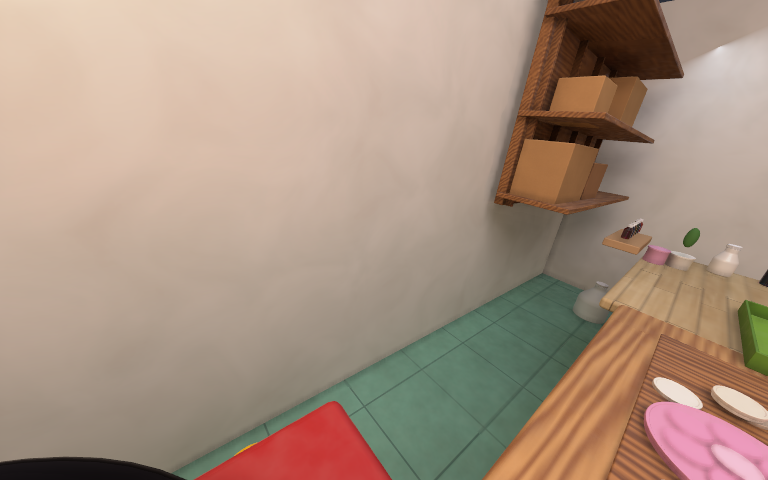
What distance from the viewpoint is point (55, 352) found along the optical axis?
0.697 m

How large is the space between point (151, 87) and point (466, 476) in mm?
1674

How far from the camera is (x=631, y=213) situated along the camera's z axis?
2.503m

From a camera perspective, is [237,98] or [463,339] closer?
[237,98]

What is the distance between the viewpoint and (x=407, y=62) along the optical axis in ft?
3.451

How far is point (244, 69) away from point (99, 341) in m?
0.836

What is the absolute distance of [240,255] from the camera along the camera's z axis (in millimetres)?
907

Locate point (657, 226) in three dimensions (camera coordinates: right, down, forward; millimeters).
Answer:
(2377, -117, 2385)

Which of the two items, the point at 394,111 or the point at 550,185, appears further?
the point at 550,185

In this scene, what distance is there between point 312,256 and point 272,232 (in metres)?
0.195

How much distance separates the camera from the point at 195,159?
740mm

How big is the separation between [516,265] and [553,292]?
1.903 ft

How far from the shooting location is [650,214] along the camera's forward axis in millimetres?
2408

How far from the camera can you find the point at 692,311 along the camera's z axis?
114.0 cm

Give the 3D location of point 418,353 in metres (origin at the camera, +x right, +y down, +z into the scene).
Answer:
(0.220, 0.724, 1.750)

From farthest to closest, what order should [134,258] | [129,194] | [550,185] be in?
[550,185]
[134,258]
[129,194]

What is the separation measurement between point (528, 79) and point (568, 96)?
24.2 centimetres

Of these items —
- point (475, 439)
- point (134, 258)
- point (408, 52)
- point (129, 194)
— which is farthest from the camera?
point (475, 439)

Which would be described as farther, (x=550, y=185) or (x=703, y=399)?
(x=550, y=185)

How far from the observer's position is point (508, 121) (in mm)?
1632

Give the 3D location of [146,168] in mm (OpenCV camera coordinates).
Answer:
(-592, -178, 684)

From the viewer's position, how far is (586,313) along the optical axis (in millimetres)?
2326

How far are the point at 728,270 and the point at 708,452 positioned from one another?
1.695 metres
